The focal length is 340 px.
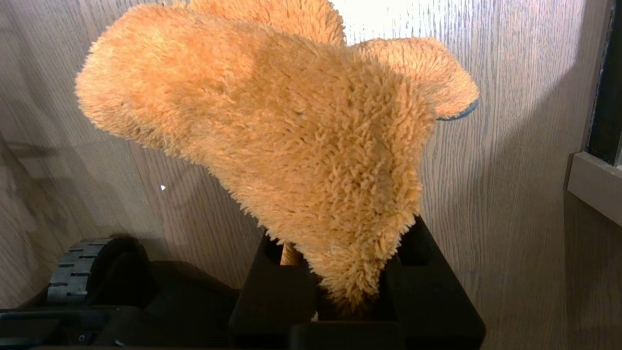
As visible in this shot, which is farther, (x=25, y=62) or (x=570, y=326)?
(x=570, y=326)

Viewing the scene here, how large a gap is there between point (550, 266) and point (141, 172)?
2.093 ft

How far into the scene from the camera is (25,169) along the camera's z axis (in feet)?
1.502

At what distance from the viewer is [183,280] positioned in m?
0.514

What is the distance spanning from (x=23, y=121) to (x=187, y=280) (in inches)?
12.38

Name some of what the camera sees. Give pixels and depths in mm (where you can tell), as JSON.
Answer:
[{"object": "floor", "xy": [497, 193], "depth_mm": 477}, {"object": "cloth", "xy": [288, 119]}]

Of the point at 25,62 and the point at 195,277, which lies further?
the point at 195,277

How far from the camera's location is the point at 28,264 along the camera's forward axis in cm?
52.6

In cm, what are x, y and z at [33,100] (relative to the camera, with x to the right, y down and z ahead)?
(-34.9, -9.4, 41.7)

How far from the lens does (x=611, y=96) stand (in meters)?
0.419

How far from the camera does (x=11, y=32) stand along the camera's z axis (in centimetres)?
38.4

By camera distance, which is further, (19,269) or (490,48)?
(19,269)

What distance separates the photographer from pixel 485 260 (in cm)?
52.8

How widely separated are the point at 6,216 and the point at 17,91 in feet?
0.654

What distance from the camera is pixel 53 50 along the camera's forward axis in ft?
1.286

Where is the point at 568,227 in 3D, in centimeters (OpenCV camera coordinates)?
(38.9, 8.0, 50.5)

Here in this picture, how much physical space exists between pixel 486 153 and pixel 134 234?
0.517m

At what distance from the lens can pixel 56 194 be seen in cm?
47.3
